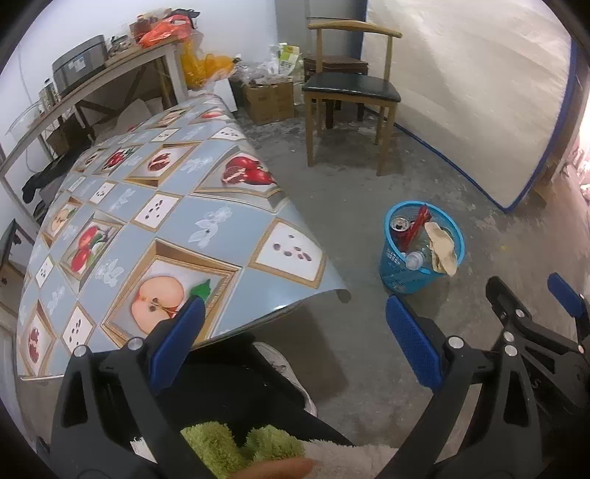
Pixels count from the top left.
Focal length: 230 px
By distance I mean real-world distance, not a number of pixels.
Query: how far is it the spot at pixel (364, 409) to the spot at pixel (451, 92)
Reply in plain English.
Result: Straight-line distance, the spot at pixel (364, 409) to the spot at pixel (451, 92): 1.493 m.
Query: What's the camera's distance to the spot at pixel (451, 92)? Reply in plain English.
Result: The distance from the camera to the spot at pixel (451, 92) is 0.850 m.
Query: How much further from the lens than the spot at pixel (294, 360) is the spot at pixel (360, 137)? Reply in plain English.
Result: From the camera, the spot at pixel (360, 137) is more distant than the spot at pixel (294, 360) by 0.712 m.
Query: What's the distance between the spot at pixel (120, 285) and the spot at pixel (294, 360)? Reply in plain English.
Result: The vector from the spot at pixel (120, 285) to the spot at pixel (294, 360) has a length of 0.501 m.
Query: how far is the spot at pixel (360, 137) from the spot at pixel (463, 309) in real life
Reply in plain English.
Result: distance from the spot at pixel (463, 309) to the spot at pixel (360, 137) is roughly 1.108 m
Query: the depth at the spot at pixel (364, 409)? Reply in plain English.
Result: Relative to the camera, the spot at pixel (364, 409) sits at a depth of 0.452 m.
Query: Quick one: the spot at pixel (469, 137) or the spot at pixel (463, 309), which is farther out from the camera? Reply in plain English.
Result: Of the spot at pixel (463, 309) and the spot at pixel (469, 137), the camera is farther from the spot at pixel (469, 137).
